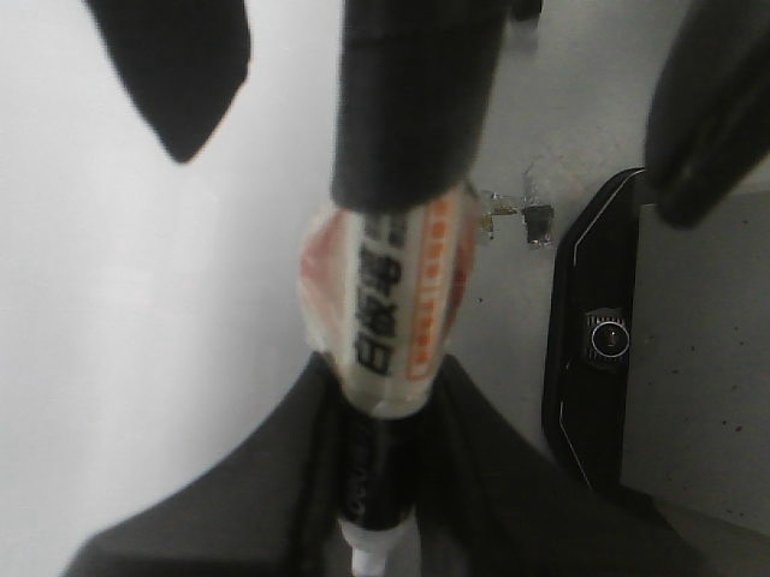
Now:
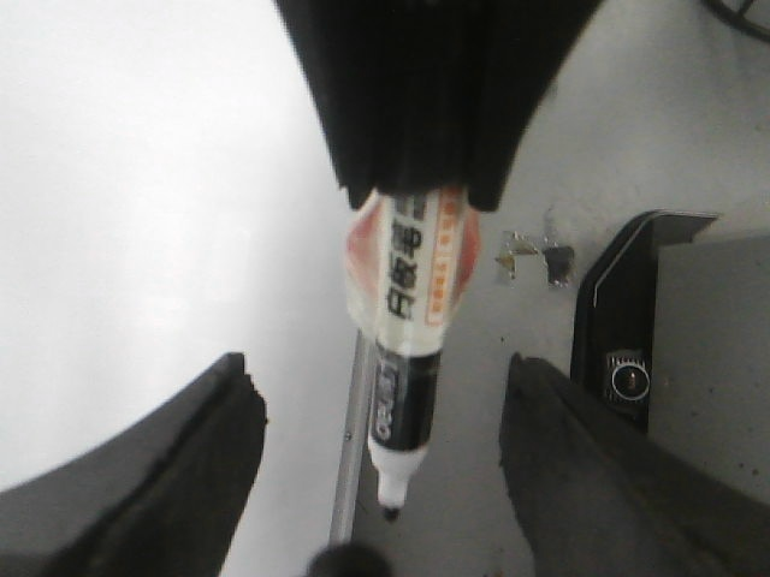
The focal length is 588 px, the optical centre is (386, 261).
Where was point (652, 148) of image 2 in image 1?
[632, 103]
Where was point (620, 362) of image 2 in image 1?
[600, 321]
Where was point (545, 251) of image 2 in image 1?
[524, 210]
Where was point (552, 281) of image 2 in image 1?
[531, 241]
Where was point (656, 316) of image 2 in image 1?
[636, 275]
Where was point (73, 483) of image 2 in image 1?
on the gripper
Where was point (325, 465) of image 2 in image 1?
hidden
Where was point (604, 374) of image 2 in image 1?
[584, 333]
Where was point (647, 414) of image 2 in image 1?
[627, 370]
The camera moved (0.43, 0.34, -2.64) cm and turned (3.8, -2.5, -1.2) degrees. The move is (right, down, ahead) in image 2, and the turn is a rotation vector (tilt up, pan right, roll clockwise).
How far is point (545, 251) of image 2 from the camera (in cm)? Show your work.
In image 1: (524, 210)
Lens distortion: small
Without the rotation = (524, 210) rotated by (-3.8, 2.5, 1.2) degrees = (551, 252)
Shift in x = 551 - 545 = 6 px, too small to triangulate
Depth by eye ~ 104.7 cm
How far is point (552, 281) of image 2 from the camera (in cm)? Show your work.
In image 1: (531, 241)
Lens distortion: small
Without the rotation = (531, 241) rotated by (-3.8, 2.5, 1.2) degrees = (559, 283)
Shift in x = 559 - 552 = 7 px, too small to triangulate
Depth by eye ~ 103.5 cm
